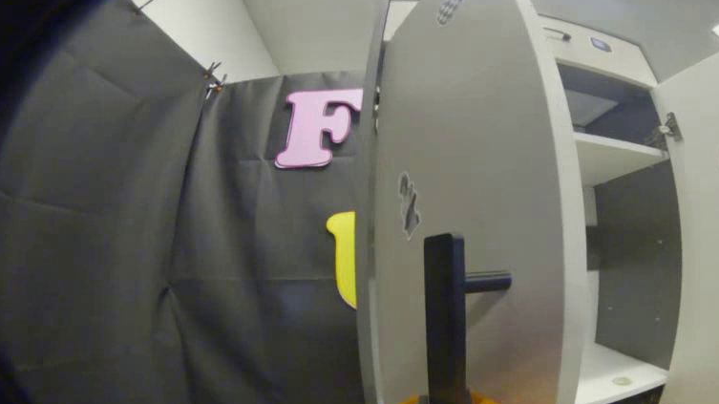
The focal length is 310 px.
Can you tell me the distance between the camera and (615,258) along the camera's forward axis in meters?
0.444

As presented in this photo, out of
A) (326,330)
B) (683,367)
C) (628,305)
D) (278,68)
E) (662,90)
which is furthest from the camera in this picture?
(278,68)

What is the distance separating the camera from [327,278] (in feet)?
2.627

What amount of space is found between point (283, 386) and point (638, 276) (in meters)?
0.942

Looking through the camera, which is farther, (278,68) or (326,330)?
(278,68)

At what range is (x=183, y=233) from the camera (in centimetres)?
80.3

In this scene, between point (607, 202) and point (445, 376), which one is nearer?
point (445, 376)

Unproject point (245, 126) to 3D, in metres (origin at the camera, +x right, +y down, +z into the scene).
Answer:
(-0.382, -0.285, 0.935)

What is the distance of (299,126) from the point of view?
0.939 metres

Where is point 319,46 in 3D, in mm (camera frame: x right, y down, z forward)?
(-398, -1395, 2135)

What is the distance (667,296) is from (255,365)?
3.258 feet

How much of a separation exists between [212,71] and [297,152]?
2.102 feet

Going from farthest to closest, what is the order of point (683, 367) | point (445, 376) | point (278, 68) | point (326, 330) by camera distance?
point (278, 68) → point (326, 330) → point (683, 367) → point (445, 376)

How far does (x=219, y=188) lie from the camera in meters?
0.860

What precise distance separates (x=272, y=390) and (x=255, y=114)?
959 millimetres

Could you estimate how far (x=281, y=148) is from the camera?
36.11 inches

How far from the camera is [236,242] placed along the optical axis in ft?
2.681

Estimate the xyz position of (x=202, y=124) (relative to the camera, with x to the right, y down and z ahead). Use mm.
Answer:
(-548, -311, 923)

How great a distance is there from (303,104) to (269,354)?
0.860 meters

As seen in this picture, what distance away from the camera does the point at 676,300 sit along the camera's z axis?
0.256 meters

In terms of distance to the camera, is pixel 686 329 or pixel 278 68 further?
pixel 278 68

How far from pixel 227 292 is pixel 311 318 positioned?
0.838ft

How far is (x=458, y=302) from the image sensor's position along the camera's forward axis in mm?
105
